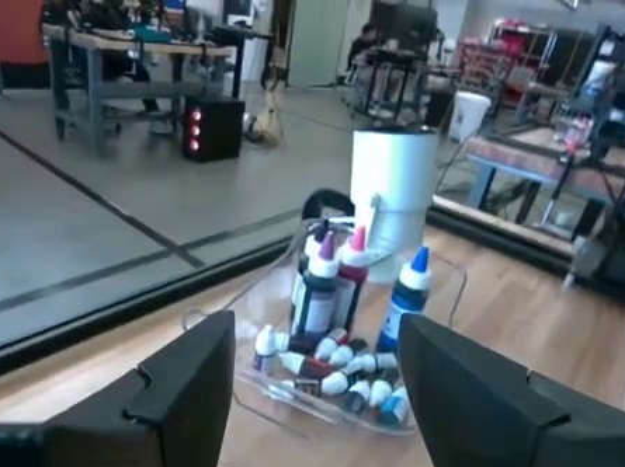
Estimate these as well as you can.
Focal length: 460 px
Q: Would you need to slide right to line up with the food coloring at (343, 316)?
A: Yes
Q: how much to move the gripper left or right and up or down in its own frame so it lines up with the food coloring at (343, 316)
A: Right by 51 millimeters; down by 164 millimeters
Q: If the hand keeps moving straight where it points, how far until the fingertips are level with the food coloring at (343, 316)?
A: About 325 millimeters
